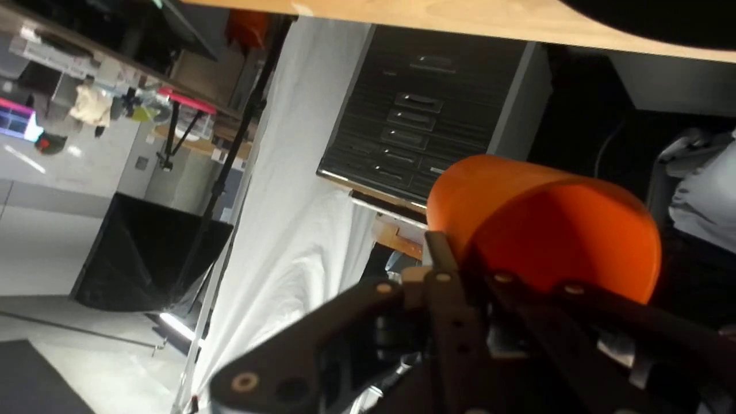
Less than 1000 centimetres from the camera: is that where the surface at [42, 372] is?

Yep

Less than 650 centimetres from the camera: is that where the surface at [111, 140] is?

Yep

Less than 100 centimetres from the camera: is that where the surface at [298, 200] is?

Nope

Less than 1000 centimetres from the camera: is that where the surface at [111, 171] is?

Yep

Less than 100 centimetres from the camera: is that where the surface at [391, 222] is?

Nope

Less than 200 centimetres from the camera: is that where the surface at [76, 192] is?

Nope

